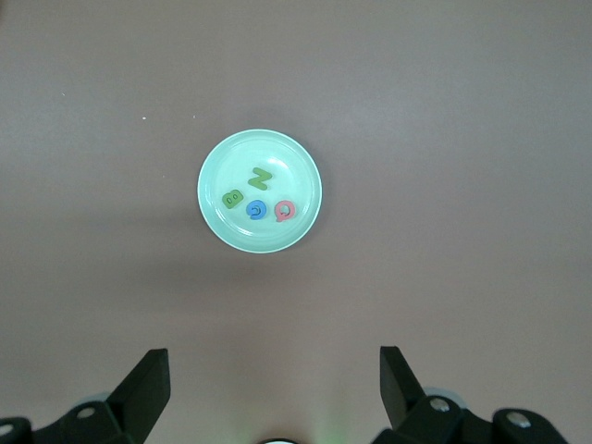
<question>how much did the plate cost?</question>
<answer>can't tell from a photo.</answer>
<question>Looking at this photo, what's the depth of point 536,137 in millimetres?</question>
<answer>574 millimeters</answer>
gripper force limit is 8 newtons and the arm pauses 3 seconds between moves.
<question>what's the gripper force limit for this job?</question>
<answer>the gripper force limit is 8 newtons.</answer>
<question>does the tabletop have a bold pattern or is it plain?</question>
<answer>it's a plain greyish surface with no bold pattern.</answer>
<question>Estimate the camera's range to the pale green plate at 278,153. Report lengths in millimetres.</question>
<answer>579 millimeters</answer>
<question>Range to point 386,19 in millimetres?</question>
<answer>546 millimeters</answer>
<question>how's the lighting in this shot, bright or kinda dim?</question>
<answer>it's fairly dim and soft, with the corners looking darker than the middle.</answer>
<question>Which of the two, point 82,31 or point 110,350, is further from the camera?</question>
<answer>point 110,350</answer>
